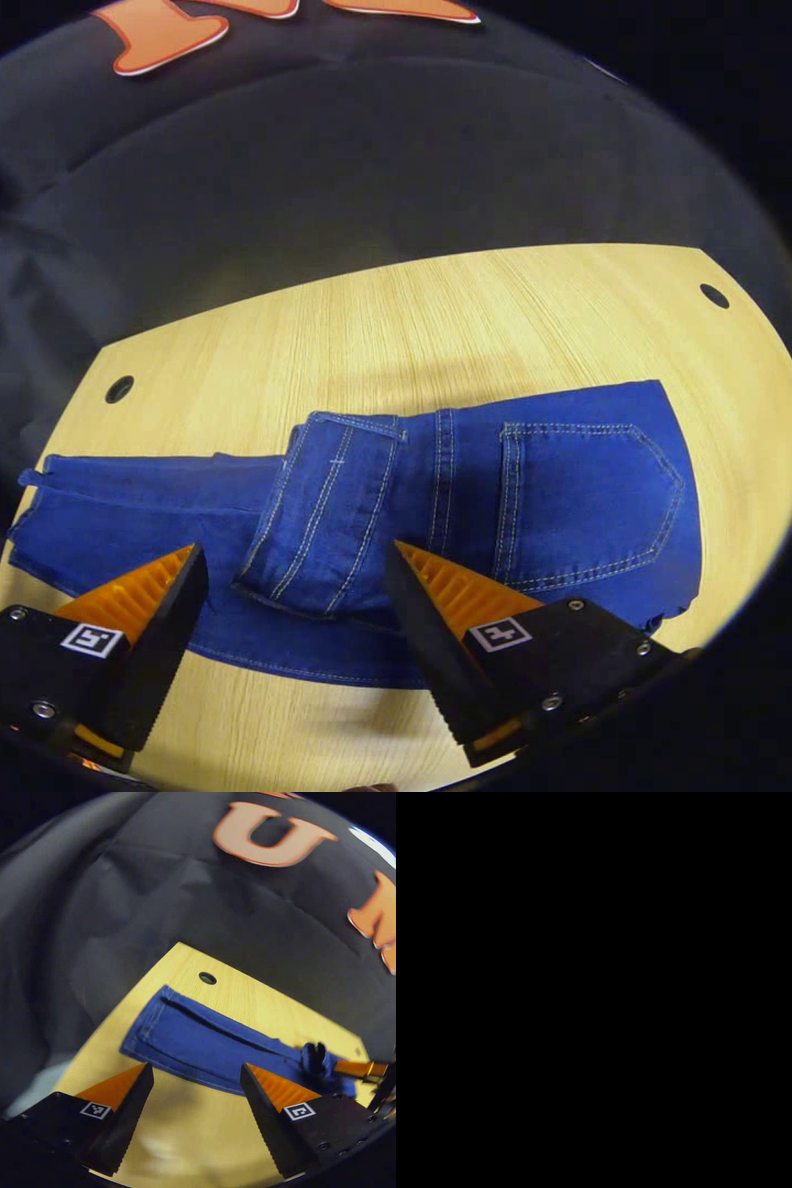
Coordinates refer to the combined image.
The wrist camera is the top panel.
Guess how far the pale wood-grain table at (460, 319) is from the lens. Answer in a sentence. From the viewpoint of this photo, the pale wood-grain table at (460, 319) is 359 millimeters away.
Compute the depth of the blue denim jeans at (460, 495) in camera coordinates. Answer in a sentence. Judging by eye, the blue denim jeans at (460, 495) are 186 millimeters from the camera.
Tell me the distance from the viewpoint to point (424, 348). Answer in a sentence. From the viewpoint of this photo, point (424, 348) is 342 millimeters away.
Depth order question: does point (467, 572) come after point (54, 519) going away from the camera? No
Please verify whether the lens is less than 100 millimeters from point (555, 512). No
